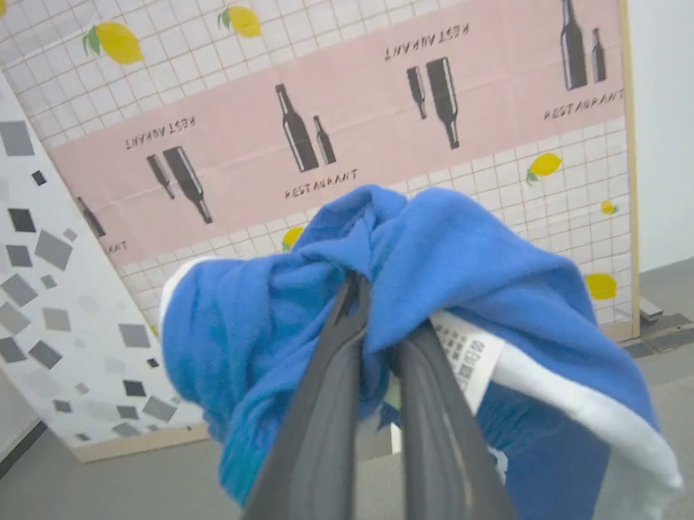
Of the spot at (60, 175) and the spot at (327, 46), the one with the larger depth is the spot at (60, 175).
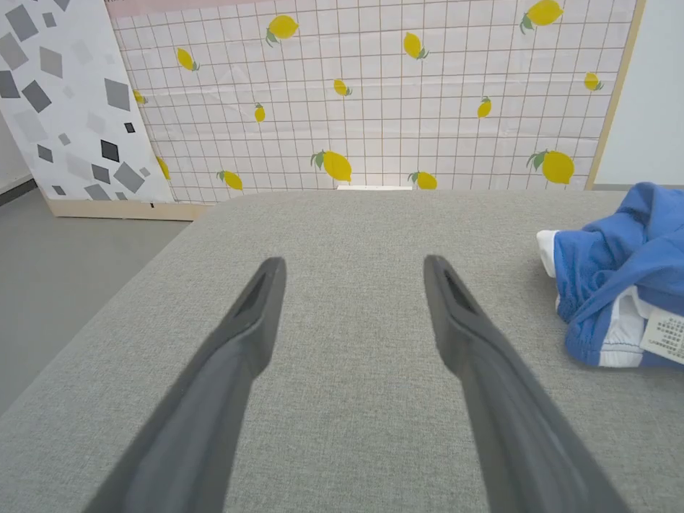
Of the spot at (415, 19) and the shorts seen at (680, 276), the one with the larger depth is the spot at (415, 19).
